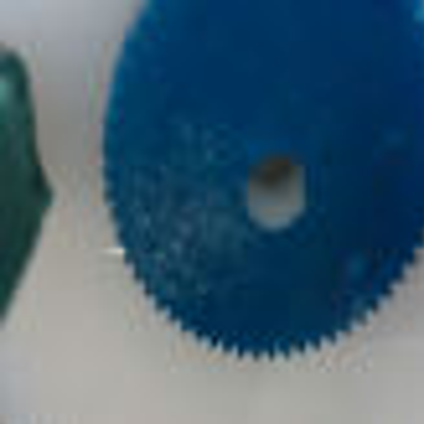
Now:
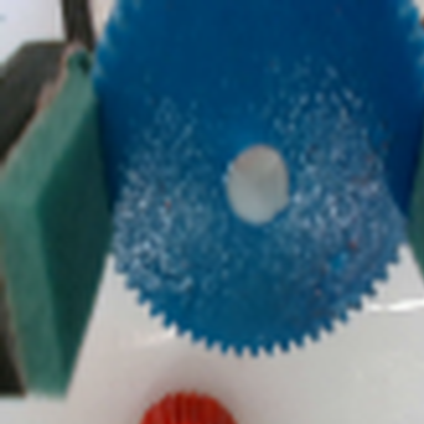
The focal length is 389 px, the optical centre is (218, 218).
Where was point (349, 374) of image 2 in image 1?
out of view
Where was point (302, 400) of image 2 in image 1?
out of view
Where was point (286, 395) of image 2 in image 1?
out of view
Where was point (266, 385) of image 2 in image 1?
out of view
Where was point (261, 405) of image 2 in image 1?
out of view
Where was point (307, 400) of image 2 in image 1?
out of view
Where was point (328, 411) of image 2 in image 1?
out of view
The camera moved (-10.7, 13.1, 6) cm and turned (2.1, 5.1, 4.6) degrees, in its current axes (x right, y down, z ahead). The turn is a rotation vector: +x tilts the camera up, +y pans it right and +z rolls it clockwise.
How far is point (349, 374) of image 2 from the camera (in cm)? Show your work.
Same point in image 1: out of view, so can't triangulate
Depth by eye ≈ 36.5 cm
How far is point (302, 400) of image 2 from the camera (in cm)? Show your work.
Same point in image 1: out of view, so can't triangulate
Depth by eye ≈ 37.5 cm
